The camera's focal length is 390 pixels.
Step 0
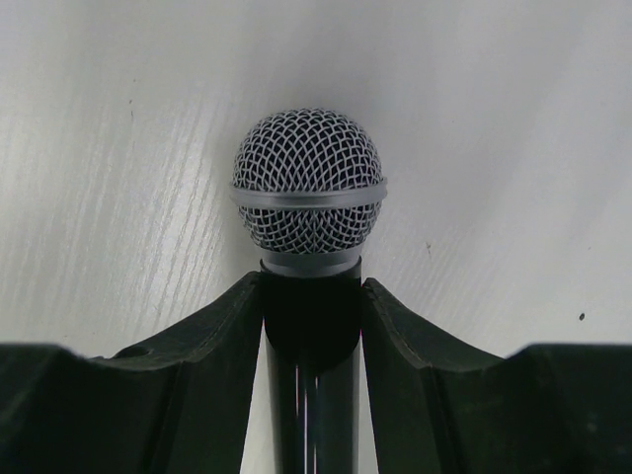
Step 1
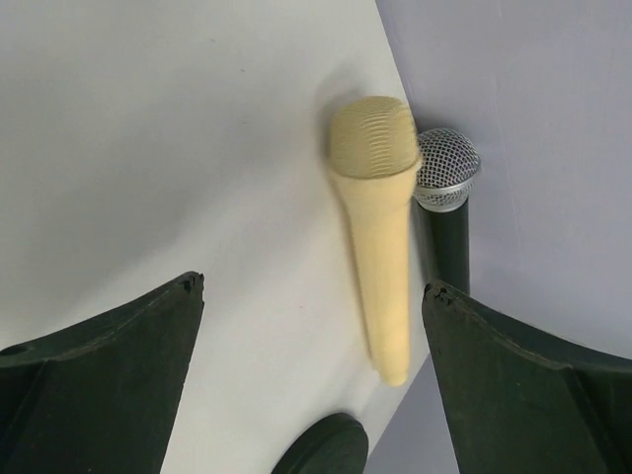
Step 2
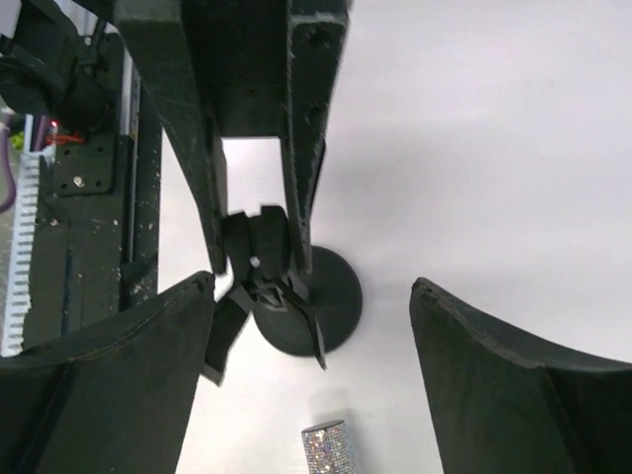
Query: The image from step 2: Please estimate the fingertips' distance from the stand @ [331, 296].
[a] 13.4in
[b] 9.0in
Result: b
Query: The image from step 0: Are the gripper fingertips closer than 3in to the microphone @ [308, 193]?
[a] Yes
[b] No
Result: a
